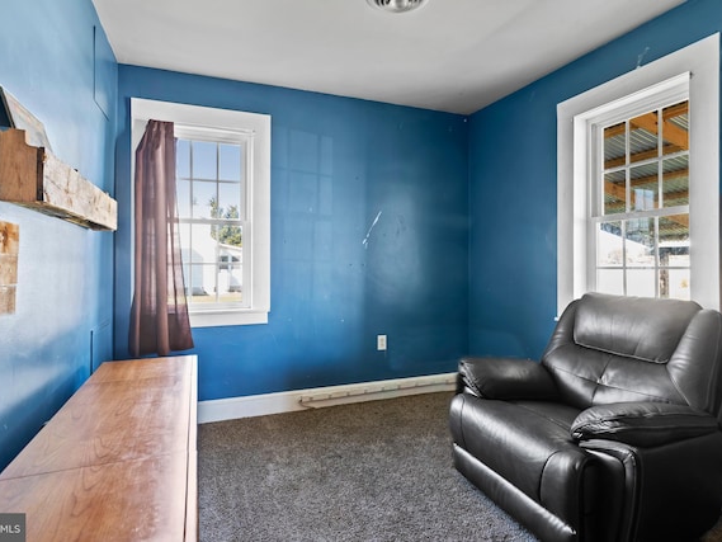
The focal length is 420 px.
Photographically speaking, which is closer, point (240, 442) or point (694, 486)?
point (694, 486)

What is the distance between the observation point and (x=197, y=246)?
9.86ft

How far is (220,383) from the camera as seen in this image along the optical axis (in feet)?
9.83

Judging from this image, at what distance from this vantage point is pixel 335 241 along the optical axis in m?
3.35

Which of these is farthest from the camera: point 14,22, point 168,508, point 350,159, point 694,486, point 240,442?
point 350,159

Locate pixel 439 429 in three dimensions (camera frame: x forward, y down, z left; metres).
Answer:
(2.86, 1.08, -0.53)

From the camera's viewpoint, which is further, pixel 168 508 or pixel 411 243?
pixel 411 243

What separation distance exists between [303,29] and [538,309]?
2.44 metres

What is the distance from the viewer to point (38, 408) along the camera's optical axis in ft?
4.70

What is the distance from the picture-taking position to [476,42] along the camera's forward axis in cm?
254

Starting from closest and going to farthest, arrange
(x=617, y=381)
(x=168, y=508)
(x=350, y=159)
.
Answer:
(x=168, y=508)
(x=617, y=381)
(x=350, y=159)

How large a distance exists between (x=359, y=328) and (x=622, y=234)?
1.95 metres

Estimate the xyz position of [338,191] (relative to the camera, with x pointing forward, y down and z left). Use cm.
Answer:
(335, -64, 19)

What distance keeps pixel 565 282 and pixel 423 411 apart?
139cm

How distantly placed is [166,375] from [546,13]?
2.71 metres

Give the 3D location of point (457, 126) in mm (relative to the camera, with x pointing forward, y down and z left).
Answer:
(3798, -1307, -867)

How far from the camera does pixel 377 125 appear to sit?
349 centimetres

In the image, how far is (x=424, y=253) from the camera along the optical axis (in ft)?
12.1

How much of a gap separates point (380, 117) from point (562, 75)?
53.4 inches

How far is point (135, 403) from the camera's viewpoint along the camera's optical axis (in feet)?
5.18

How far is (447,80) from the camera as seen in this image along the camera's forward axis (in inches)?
121

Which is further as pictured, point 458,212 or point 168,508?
point 458,212

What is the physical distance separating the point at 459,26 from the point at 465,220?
177 centimetres
